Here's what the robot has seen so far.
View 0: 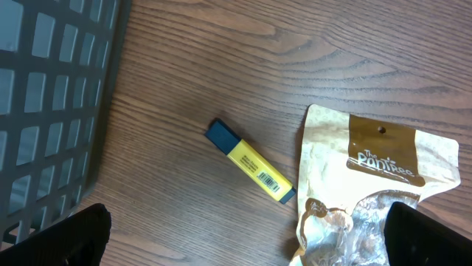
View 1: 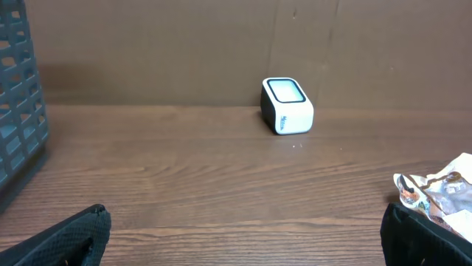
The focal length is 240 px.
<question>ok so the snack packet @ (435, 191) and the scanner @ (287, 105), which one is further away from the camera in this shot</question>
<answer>scanner</answer>
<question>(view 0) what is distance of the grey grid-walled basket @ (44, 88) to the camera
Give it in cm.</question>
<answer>15.4</answer>
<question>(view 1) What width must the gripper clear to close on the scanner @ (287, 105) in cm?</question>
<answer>11.7</answer>
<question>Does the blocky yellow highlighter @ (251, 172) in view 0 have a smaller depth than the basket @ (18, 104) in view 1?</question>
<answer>Yes</answer>
